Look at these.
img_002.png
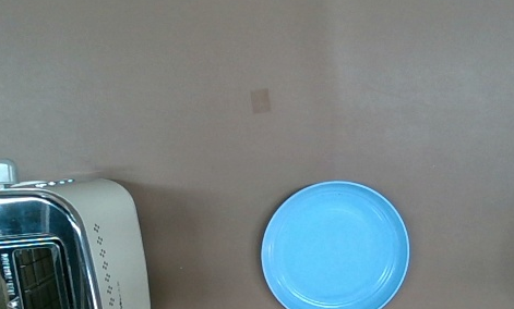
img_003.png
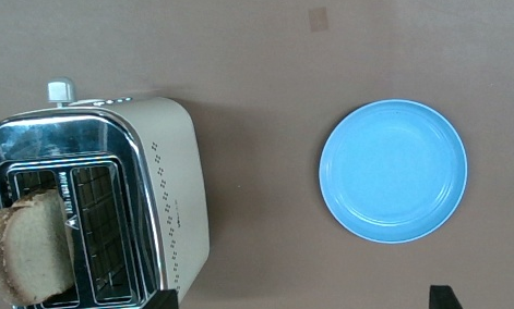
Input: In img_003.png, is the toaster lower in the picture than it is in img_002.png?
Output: no
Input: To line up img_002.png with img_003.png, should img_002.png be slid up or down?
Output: up
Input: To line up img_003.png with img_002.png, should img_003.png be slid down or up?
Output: down
